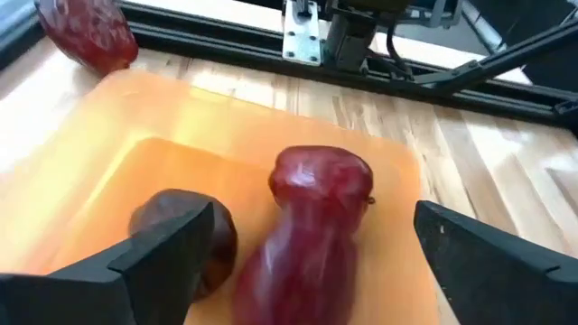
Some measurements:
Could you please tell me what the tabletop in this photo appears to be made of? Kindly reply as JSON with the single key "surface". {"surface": "light wood"}
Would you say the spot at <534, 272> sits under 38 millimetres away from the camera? No.
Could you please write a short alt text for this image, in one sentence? A gripper reaches toward glossy dark red, vegetable-like objects on an orange tray.
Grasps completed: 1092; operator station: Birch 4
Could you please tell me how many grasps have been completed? 1092 grasps
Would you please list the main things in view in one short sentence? There are dark red and purplish-brown rounded objects, an orange tray, a wooden tabletop, black metal rails and two dark gripper fingers.
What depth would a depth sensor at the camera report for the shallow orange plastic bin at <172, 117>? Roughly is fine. 296 millimetres.
